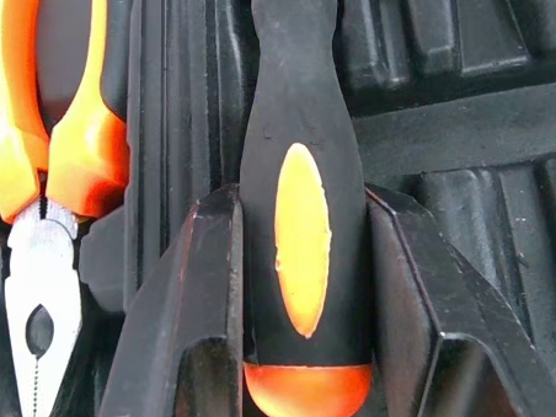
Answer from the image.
How far off is the black screwdriver near (301,212) from the orange-handled pliers near (46,187)?
A) 15.8 centimetres
B) 7.3 centimetres
Answer: B
Please tell me the depth of the black screwdriver near (301,212) as seen from the camera.
A) 7.9 centimetres
B) 15.1 centimetres
C) 28.9 centimetres
D) 55.4 centimetres
Answer: A
Can you see whether pixel (484,236) or pixel (30,12) is farther from the camera?
A) pixel (30,12)
B) pixel (484,236)
Answer: A
Pixel (353,341) from pixel (442,84), distance?
A) 15.9 centimetres
B) 9.7 centimetres
C) 5.9 centimetres
D) 25.9 centimetres
Answer: C
